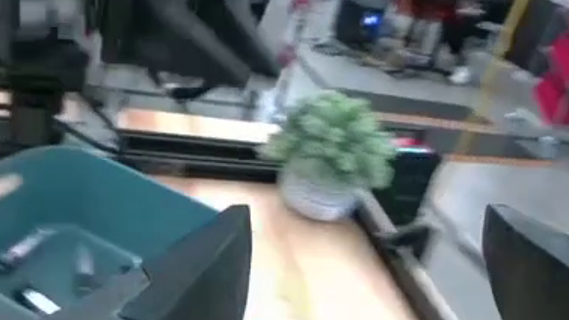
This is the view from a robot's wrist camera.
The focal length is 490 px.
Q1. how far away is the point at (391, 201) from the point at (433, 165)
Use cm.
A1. 24

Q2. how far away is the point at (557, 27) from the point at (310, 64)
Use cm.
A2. 194

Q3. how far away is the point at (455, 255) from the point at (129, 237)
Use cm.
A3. 198

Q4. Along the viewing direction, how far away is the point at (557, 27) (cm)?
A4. 355

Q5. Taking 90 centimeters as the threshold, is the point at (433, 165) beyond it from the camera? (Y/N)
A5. Y

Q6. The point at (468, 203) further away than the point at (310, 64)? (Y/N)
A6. N

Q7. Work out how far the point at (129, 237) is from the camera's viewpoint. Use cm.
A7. 45

